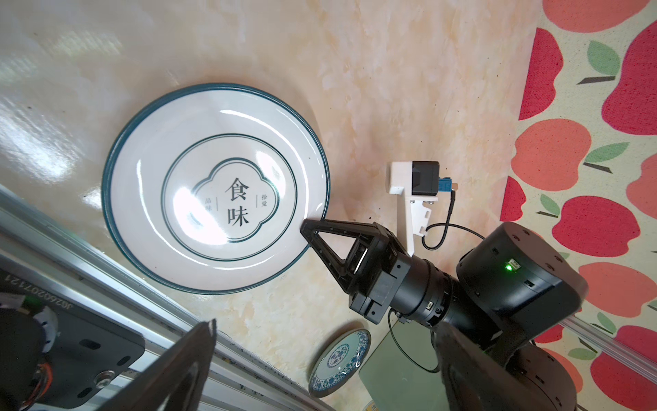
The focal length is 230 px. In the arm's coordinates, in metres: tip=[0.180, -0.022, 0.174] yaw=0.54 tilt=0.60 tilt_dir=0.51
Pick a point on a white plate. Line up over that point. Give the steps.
White plate: pixel (215, 177)
Where the gripper would land: (227, 191)
Offset right in the image ≈ -0.007 m
Offset up in the image ≈ 0.014 m
Image right, in the arm's axes = (cos(yaw), sin(yaw)) = (cos(0.54), sin(0.54)) = (0.858, 0.514)
Image up, in the arm's axes = (-sin(yaw), cos(yaw)) = (-0.514, 0.858)
Move = offset right × image right + offset up × image up = -0.007 × (0.858, 0.514) + 0.014 × (-0.514, 0.858) = (-0.013, 0.008) m
Goal = tip + move = (0.180, -0.022) + (-0.013, 0.008) = (0.167, -0.014) m
Length of the move = √((-0.013)² + 0.008²) = 0.015 m
Lined up already (within 0.02 m)? 0.015 < 0.02, so yes
